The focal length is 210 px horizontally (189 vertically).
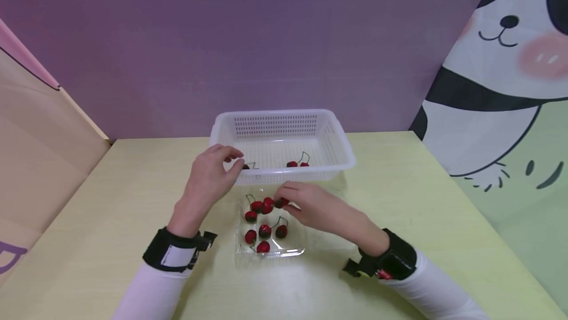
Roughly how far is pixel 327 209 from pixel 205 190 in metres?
0.196

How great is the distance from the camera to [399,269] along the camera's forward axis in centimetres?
31.6

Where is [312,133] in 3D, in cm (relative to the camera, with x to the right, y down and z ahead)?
(9.6, -9.8, 68.4)

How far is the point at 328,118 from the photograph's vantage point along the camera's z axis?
62.5 centimetres

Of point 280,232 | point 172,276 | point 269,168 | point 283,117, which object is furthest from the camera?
point 283,117

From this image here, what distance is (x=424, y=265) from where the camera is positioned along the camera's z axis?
0.320 m

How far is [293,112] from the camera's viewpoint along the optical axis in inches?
25.31

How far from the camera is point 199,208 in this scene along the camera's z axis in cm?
32.9

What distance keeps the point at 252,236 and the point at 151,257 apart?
18.7 centimetres

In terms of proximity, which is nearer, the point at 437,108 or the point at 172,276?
the point at 172,276

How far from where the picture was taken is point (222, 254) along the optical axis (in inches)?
16.96

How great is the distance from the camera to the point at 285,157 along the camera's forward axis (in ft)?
2.081

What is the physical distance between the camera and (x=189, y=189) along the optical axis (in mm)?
341

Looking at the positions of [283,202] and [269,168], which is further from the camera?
[269,168]

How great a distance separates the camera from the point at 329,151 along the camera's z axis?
61.7 centimetres

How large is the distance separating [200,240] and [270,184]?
235mm

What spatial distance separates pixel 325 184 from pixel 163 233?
1.236 feet

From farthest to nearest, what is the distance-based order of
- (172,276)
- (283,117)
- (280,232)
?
(283,117) → (280,232) → (172,276)

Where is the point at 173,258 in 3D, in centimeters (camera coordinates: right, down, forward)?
(-15.7, 15.4, 30.3)

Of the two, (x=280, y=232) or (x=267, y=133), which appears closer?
(x=280, y=232)

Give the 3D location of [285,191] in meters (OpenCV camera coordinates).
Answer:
(0.005, 0.056, 0.361)

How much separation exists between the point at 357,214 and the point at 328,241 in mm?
123

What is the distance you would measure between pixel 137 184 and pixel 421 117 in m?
0.870
